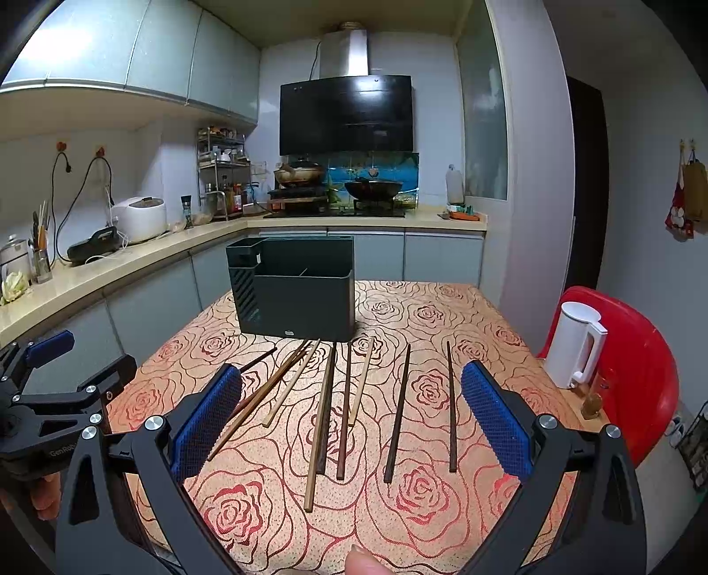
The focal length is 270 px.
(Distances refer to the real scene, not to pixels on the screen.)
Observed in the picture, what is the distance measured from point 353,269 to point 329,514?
35.6 centimetres

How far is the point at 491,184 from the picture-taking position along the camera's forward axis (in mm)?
1067

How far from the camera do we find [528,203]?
823 mm

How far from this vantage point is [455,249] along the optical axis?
1203 millimetres

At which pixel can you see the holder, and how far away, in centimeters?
[294,290], 42.6 centimeters

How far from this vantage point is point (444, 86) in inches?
53.20

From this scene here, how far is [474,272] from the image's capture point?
4.027 ft

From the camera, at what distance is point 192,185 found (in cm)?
132.1

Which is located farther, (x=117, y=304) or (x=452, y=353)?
(x=117, y=304)

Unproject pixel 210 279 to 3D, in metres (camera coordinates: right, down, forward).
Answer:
(-0.612, -0.048, 1.074)

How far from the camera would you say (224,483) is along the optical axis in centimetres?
19.4

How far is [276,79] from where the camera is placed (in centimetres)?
147.2

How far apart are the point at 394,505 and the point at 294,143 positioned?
181.1cm

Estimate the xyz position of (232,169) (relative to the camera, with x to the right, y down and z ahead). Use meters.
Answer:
(-0.785, -0.798, 1.548)

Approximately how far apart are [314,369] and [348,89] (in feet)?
5.49

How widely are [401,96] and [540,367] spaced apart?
1634 mm

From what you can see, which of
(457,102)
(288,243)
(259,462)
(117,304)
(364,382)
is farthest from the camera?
(457,102)

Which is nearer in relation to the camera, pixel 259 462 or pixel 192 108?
pixel 259 462
